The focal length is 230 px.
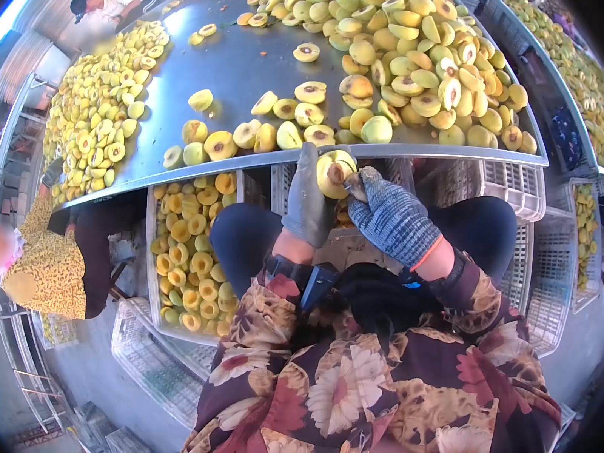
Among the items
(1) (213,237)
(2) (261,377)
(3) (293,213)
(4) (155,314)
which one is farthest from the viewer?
(4) (155,314)

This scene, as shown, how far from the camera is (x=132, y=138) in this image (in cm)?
53.8

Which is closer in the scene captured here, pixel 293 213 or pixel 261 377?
pixel 261 377

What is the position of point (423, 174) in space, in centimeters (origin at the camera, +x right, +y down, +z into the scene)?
(40.2, -16.9, 67.5)

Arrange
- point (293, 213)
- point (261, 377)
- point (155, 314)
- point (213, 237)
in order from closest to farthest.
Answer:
point (261, 377)
point (293, 213)
point (213, 237)
point (155, 314)

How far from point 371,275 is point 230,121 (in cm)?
45.3

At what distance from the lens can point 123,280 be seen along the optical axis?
37.53 inches

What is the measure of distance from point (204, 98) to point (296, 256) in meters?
0.433

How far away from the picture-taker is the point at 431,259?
0.237m

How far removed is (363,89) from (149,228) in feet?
2.366

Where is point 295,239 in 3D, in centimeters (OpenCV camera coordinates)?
(-0.9, 1.7, 30.4)

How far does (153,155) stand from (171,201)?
157 mm

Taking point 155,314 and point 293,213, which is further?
point 155,314

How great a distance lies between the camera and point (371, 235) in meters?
0.268

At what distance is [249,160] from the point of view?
41.1cm

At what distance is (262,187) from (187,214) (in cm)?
26.6

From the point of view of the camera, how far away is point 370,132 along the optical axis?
1.237ft

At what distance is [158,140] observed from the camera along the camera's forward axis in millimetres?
517

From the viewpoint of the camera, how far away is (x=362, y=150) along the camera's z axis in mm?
377

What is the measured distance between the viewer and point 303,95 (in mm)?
421

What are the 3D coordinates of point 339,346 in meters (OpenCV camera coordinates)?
(0.048, 0.146, 0.254)

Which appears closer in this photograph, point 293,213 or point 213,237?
point 293,213

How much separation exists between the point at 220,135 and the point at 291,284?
0.332m
